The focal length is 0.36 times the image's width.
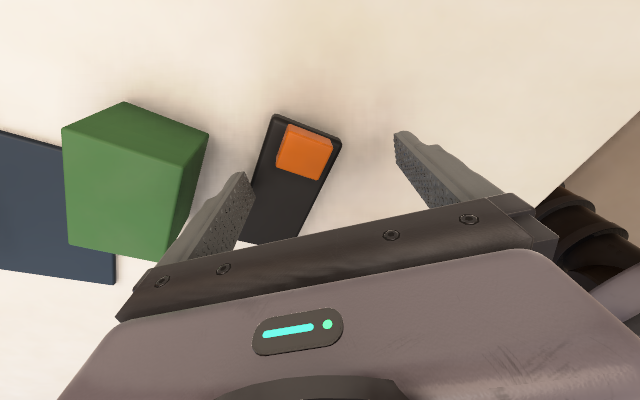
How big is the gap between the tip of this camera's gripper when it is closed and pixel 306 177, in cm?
2.8

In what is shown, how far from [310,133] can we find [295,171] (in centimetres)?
3.0

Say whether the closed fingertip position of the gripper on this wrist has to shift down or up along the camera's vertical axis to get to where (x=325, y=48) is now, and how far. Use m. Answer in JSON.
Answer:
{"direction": "up", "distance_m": 0.081}

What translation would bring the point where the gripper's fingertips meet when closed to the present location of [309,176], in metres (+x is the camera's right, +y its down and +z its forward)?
(-0.008, 0.006, 0.004)

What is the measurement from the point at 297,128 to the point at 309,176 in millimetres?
36

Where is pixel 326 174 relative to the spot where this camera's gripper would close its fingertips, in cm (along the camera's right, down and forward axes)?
(0.5, 0.3, 2.6)

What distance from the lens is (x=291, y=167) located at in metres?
0.183

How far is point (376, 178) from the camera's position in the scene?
0.235 m

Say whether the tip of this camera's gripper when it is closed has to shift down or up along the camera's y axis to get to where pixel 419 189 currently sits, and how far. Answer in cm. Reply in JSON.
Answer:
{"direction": "down", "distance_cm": 1.9}

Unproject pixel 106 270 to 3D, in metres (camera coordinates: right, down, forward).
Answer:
(-0.224, 0.074, 0.258)

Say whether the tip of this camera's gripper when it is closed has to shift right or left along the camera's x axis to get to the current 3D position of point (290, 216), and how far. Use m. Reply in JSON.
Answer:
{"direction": "left", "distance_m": 0.028}

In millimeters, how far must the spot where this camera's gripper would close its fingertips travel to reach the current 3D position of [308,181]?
31

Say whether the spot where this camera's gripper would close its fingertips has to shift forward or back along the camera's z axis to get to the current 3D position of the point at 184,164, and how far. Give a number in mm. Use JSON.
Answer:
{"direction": "back", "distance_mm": 35}

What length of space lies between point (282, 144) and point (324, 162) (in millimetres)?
33

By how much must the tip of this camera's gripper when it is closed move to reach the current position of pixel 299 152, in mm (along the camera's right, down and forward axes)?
(-15, -10, -7)

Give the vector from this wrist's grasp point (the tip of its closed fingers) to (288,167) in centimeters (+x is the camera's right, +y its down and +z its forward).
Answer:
(-2.3, 0.0, -0.2)

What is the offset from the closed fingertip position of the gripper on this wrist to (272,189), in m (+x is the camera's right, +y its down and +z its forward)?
(-0.041, 0.015, 0.029)

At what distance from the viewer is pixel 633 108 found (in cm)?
22.1

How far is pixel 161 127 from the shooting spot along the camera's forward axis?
0.556ft

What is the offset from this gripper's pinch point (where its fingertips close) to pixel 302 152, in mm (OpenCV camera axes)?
(-13, -10, -7)
